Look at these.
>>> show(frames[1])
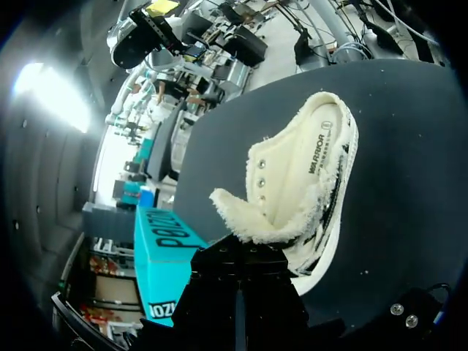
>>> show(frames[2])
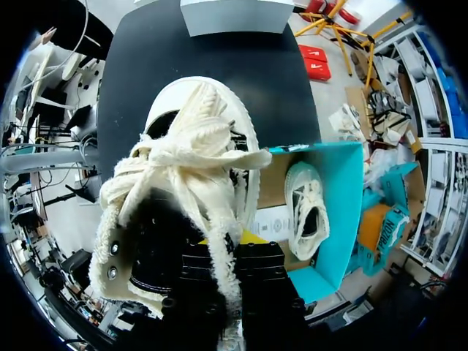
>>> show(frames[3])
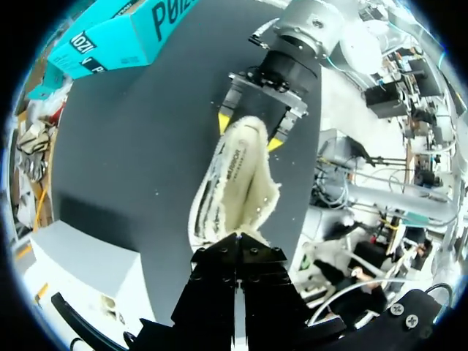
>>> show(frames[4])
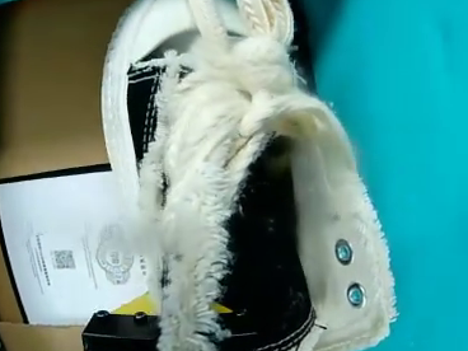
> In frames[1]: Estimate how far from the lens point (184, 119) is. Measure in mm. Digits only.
1195
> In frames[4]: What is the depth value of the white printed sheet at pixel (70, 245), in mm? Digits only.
148
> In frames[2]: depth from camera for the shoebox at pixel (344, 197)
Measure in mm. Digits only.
289
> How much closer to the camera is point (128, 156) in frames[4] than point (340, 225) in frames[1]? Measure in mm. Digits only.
52
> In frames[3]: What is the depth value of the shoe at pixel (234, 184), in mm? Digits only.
265
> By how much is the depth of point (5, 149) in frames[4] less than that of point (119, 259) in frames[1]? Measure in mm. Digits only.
2349
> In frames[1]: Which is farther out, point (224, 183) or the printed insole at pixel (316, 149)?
point (224, 183)
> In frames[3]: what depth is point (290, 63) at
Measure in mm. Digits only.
130
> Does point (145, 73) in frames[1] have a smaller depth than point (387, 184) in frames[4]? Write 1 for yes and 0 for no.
0
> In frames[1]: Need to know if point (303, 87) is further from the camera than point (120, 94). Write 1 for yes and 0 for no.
0
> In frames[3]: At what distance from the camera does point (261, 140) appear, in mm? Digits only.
246
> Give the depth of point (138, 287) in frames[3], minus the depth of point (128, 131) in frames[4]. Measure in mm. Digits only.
138
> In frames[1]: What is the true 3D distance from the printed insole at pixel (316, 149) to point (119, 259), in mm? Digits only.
4193
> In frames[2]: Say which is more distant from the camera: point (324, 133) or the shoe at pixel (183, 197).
point (324, 133)
